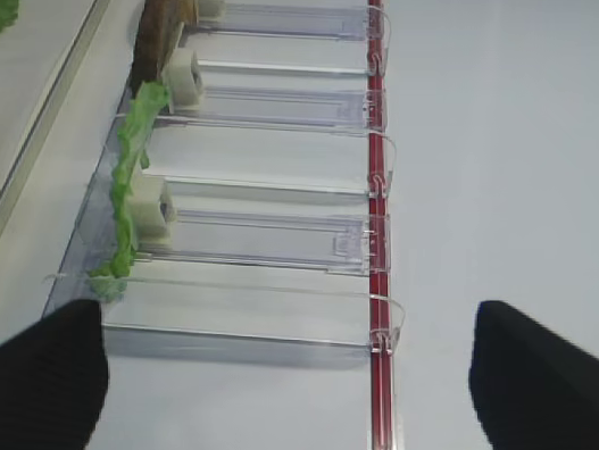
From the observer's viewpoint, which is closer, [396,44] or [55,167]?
[55,167]

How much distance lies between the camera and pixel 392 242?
0.337m

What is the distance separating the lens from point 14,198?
1.148 feet

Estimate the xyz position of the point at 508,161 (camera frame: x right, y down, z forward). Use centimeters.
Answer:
(14.0, -4.2, 37.5)

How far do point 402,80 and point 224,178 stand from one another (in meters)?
0.162

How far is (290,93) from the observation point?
412 millimetres

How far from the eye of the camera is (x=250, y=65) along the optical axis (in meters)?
0.431

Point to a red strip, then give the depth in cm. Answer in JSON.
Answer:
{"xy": [379, 184], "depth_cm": 36.3}

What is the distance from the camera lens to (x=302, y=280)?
322mm

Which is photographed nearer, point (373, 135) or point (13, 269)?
point (13, 269)

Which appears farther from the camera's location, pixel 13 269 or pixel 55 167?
pixel 55 167

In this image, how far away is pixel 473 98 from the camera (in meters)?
0.411

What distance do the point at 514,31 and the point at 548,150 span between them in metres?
0.132

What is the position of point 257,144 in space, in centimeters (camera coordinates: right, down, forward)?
(-2.9, -5.6, 38.3)

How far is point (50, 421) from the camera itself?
0.097 metres

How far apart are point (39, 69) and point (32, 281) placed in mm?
188

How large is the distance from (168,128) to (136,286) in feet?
0.413

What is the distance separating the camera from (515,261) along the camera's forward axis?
0.330 metres
